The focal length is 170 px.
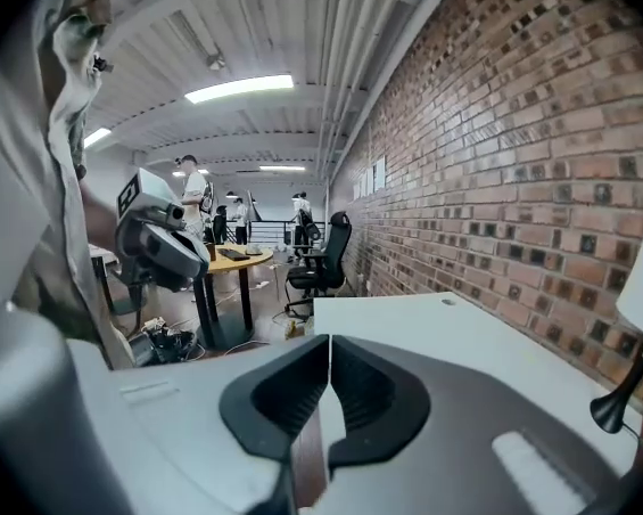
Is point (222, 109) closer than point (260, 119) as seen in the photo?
Yes

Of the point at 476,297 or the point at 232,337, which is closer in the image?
the point at 476,297

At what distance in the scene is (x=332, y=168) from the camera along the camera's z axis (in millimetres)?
4226

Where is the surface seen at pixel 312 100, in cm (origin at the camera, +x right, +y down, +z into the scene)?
(-15.3, -213.8, 184.3)

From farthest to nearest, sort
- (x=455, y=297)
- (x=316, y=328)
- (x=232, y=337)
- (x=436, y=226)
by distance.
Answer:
(x=232, y=337) → (x=436, y=226) → (x=455, y=297) → (x=316, y=328)

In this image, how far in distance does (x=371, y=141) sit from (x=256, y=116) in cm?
233.0

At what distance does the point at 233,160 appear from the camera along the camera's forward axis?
13.415 feet

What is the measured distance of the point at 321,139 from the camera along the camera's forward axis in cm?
265.6

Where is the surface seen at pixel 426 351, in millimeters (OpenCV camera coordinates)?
(234, 215, 322)

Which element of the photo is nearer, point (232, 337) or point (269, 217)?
point (232, 337)

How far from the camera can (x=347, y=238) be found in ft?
5.175

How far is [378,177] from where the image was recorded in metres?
1.444

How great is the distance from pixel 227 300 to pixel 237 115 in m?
3.070

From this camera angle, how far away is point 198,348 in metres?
1.152

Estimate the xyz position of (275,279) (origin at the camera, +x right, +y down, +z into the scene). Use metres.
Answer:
(-0.749, 0.366, 2.771)

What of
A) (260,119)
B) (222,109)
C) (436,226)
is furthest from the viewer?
(260,119)

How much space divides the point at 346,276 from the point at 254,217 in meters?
1.861

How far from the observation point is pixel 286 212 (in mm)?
4640

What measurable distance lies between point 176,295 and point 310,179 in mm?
4007

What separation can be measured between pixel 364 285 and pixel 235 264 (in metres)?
1.351

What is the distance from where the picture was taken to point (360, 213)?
205.8 cm

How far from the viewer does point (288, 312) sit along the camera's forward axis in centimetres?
183.1

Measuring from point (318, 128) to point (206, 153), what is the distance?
2.675 m
